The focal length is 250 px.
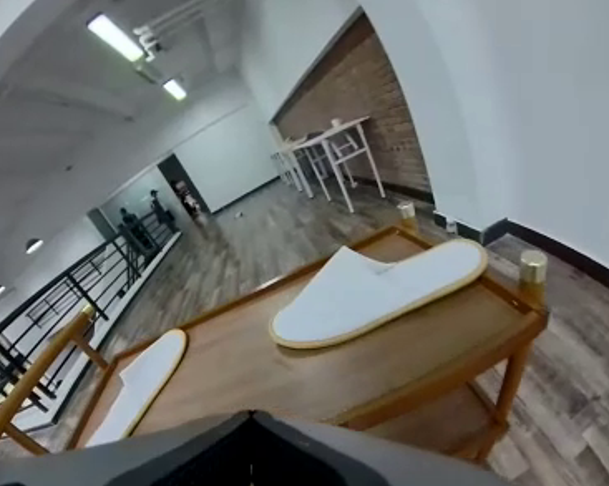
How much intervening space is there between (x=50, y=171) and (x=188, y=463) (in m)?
6.63

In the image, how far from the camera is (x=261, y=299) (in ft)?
1.36

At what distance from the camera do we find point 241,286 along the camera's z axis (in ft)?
6.78

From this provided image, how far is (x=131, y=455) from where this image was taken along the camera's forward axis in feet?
0.15

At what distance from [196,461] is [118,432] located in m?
0.33

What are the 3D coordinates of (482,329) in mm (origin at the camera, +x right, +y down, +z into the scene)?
(162, 69, 202)

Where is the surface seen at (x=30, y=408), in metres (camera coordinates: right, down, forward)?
(-2.762, 1.597, 1.250)

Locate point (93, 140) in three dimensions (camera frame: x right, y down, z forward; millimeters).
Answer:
(-4190, -2380, 4065)

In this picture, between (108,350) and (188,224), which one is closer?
(108,350)

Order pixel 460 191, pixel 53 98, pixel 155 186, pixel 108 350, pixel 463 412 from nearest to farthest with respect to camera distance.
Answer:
pixel 463 412
pixel 460 191
pixel 108 350
pixel 53 98
pixel 155 186

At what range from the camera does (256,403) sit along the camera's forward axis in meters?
0.22

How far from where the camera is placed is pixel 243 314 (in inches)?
15.51

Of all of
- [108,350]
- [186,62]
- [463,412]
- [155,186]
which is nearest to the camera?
[463,412]

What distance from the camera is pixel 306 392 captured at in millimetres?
217

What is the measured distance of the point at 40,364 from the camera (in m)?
0.24

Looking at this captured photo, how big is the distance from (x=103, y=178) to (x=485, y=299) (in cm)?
611.3

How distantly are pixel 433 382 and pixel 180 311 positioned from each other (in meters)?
2.42

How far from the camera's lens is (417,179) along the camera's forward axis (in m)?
2.01

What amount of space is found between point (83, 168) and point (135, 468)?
6.24 meters

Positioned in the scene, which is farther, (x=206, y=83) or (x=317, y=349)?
(x=206, y=83)

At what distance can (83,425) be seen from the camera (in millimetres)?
248

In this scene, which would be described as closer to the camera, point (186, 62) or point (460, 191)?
point (460, 191)

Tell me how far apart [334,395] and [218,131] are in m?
5.89
